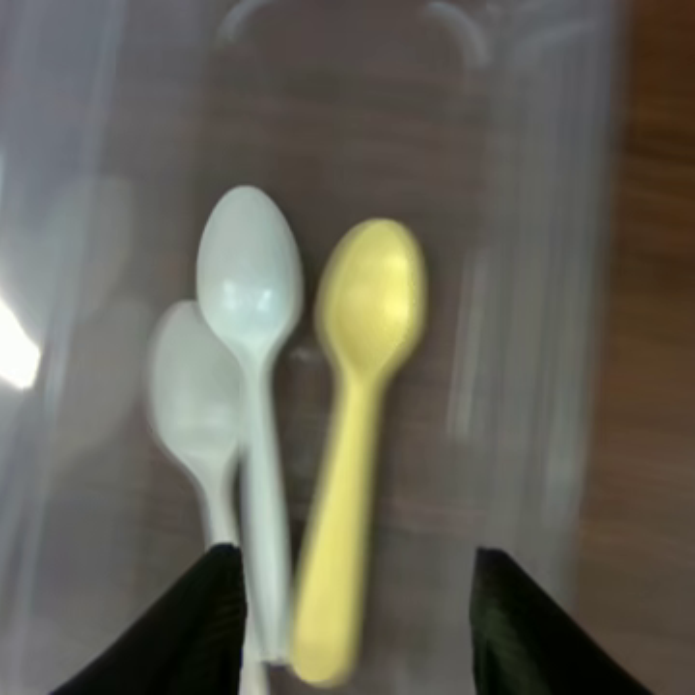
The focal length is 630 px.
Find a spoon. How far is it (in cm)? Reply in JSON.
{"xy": [250, 273], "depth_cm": 22.4}
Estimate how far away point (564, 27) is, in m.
0.241
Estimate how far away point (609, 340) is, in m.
0.231
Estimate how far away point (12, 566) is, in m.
0.229
